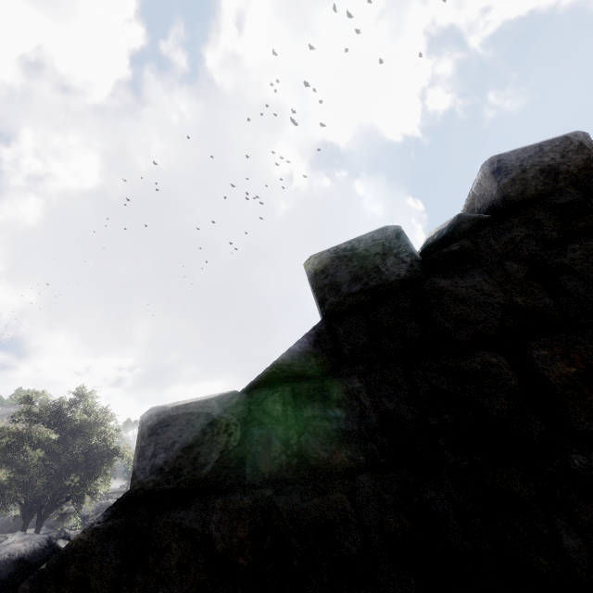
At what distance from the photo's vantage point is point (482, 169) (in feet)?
6.56

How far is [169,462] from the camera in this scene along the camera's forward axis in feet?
5.05

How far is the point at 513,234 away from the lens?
5.66 ft

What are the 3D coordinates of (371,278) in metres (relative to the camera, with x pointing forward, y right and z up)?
(1.80, 0.45, 0.11)

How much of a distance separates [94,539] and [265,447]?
95cm

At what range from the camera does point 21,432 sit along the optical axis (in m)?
20.2

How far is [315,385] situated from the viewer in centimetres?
159

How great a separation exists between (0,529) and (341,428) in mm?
59929

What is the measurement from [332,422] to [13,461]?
28035mm

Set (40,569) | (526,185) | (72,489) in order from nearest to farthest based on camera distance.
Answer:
(40,569) < (526,185) < (72,489)

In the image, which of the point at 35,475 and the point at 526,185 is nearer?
the point at 526,185

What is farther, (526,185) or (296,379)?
(526,185)

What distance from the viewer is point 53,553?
174 cm

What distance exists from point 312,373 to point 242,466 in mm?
570

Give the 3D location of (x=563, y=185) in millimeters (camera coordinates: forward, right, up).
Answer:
(1808, 1630, 675)

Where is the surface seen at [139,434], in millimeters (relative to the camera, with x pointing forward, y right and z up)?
(1688, -894, -783)

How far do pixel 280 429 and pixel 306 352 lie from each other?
0.43 metres

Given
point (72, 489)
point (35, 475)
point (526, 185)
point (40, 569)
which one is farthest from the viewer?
point (72, 489)

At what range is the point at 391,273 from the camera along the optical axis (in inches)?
70.2

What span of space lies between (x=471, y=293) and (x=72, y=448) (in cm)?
2944

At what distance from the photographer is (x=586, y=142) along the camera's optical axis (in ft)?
6.03

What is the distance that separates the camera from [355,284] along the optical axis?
180 cm

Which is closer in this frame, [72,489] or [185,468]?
[185,468]
